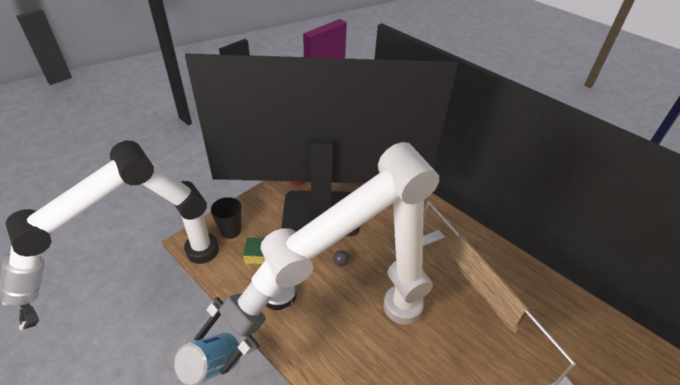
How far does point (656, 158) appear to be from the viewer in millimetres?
1037

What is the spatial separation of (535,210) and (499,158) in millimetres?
188

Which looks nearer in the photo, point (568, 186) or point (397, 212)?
point (397, 212)

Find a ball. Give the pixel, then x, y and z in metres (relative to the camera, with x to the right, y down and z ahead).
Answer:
[341,258], at (0.003, 0.169, 1.156)

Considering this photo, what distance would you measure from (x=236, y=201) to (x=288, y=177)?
15.3cm

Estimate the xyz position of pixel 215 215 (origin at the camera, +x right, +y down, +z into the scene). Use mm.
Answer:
(-335, 61, 1214)

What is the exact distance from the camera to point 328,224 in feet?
2.512

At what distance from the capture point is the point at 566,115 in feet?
3.737

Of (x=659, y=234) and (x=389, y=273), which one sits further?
(x=659, y=234)

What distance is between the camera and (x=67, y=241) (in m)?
2.384

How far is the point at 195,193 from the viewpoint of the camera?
1.043 m

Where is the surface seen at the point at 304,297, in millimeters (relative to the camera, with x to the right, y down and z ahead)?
(-88, 260, 1115)

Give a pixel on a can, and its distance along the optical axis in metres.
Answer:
[204,358], 0.801 metres

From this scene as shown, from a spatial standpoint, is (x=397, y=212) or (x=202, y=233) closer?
(x=397, y=212)

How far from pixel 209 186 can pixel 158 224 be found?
0.380m

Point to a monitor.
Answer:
(315,119)

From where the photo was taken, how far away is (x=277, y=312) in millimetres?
1084

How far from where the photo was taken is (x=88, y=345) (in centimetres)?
198.5

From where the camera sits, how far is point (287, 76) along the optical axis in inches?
39.30

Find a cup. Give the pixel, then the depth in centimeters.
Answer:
(227, 211), 124.6 centimeters

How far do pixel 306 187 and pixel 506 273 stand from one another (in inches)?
24.42
